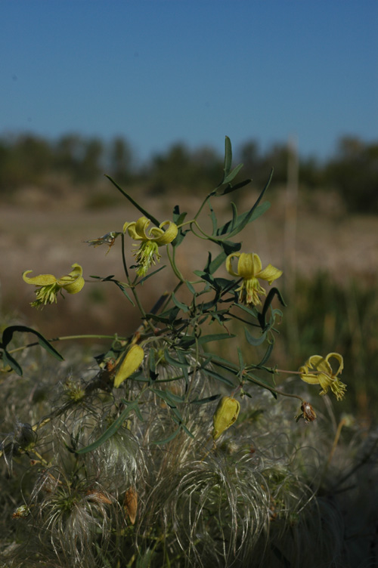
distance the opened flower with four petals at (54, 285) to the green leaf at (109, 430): 8.9 centimetres
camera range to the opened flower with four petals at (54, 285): 49.1 centimetres
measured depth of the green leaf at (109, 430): 46.9 centimetres
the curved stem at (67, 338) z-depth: 49.9 centimetres
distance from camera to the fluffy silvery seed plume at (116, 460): 52.4 centimetres
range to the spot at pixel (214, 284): 49.3 centimetres
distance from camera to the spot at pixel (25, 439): 53.4 centimetres
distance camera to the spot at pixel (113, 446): 52.4 centimetres
